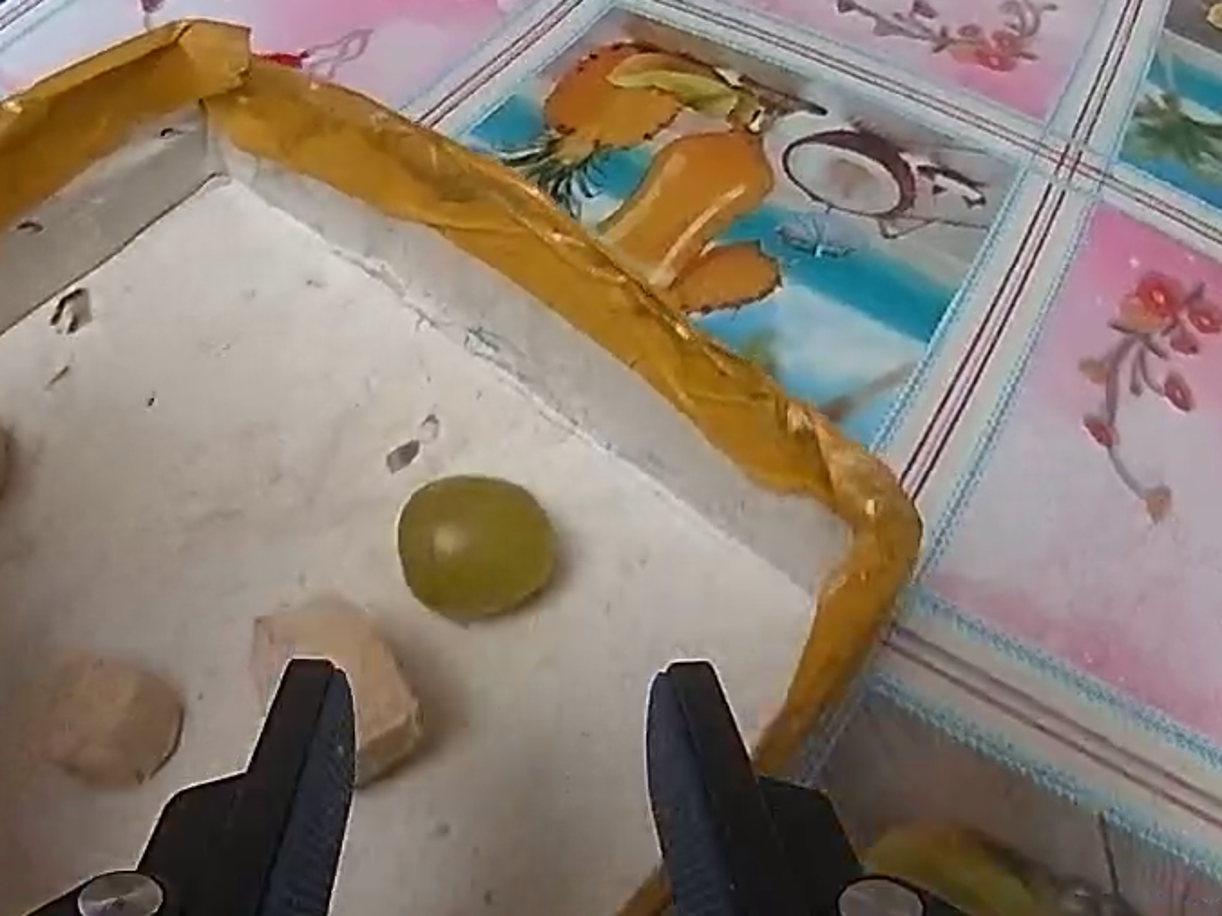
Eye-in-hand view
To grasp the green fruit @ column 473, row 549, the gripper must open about 2.5 cm.
